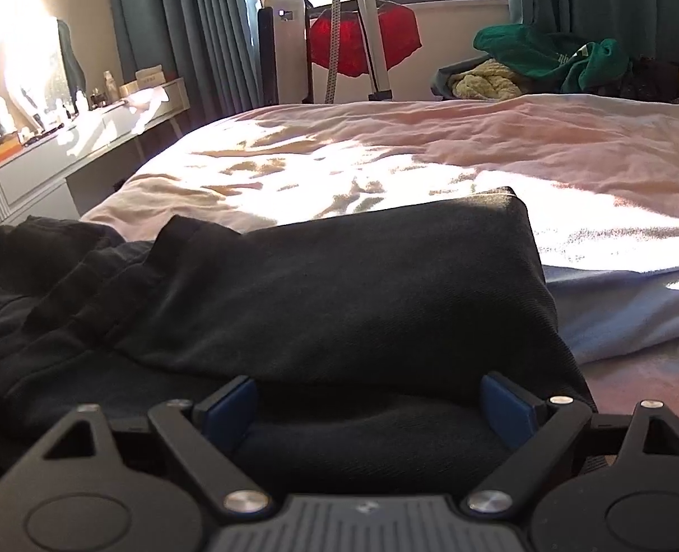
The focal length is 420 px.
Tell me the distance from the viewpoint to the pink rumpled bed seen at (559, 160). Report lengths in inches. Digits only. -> 16.5
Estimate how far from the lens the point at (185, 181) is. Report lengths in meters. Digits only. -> 0.530
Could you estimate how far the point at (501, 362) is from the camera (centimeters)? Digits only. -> 14.2
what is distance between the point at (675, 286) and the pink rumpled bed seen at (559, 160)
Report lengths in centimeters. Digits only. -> 24.0
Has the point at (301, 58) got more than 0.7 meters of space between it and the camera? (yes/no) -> yes
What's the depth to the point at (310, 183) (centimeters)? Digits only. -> 45.4
